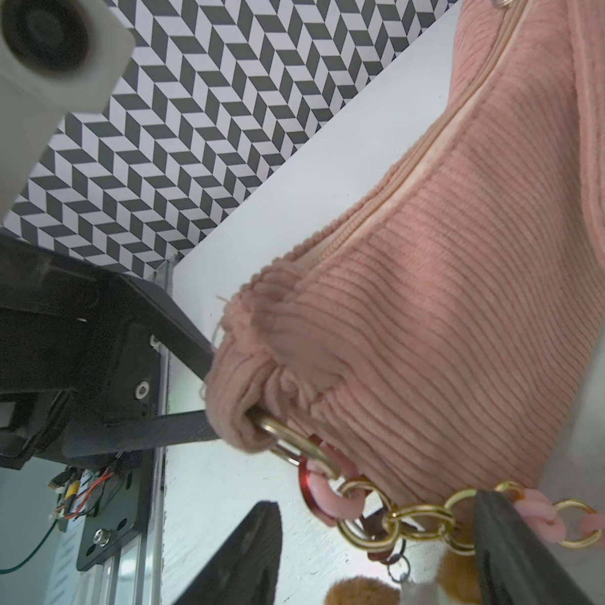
To be in line with the pink corduroy pouch, the fingertips should slide 0.014 meters to the right.
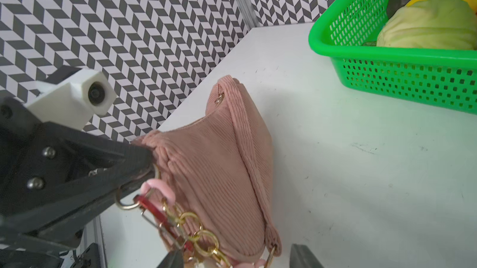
To be in line with the pink corduroy pouch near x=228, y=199, the fingertips should slide 0.004 meters to the right.
